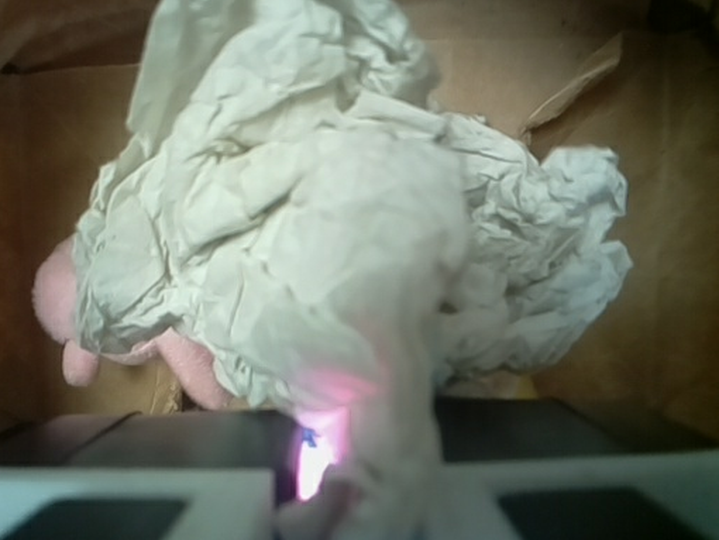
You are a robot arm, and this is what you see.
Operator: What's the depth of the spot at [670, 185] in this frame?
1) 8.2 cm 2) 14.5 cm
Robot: 2) 14.5 cm
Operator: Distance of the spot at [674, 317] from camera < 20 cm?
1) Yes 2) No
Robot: 1) Yes
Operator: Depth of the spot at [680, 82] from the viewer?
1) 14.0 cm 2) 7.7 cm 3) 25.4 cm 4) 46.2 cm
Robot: 1) 14.0 cm
